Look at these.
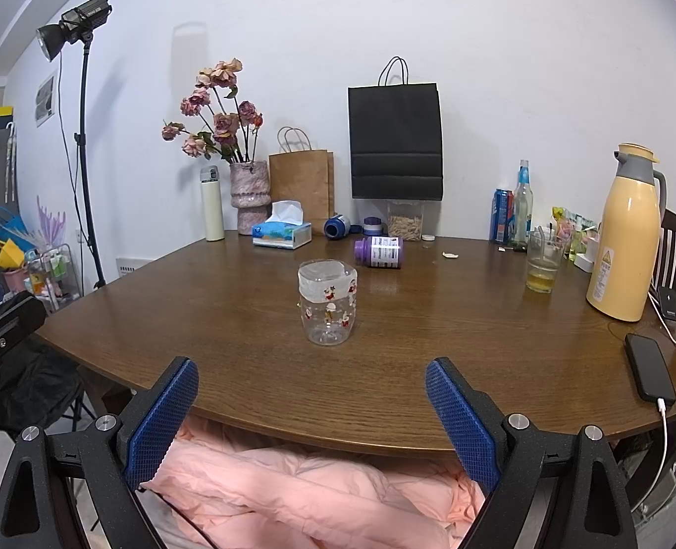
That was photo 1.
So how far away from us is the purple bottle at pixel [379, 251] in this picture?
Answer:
Roughly 0.641 metres
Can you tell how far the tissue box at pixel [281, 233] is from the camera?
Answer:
Roughly 0.803 metres
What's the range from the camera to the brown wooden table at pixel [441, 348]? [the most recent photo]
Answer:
Roughly 0.375 metres
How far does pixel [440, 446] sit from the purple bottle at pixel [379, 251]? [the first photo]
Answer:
Roughly 0.459 metres
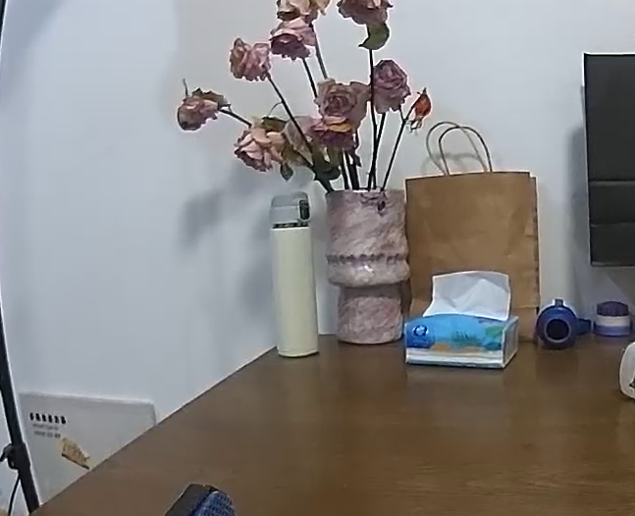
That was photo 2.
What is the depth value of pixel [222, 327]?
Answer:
Roughly 1.226 metres
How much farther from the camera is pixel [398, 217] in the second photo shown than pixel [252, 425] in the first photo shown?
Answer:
0.735 metres
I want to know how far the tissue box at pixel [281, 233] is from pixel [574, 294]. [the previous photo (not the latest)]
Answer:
Roughly 0.741 metres
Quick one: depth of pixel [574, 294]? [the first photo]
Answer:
Roughly 0.511 metres
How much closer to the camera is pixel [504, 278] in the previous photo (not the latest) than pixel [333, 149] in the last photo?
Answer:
0.320 metres
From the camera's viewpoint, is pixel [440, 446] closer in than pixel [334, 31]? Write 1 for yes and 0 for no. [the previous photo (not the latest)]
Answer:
1
